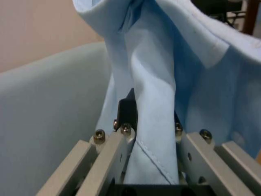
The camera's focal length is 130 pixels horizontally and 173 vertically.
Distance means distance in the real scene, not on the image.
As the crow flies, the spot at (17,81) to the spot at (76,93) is 22.5 cm.
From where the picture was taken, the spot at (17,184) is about 48.4 cm away.
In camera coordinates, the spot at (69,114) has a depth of 65.5 cm.
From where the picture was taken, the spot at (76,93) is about 65.1 cm away.
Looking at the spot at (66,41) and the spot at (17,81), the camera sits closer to the spot at (17,81).
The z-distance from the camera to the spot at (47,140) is 57.7 cm.
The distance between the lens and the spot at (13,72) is 49.0 cm.
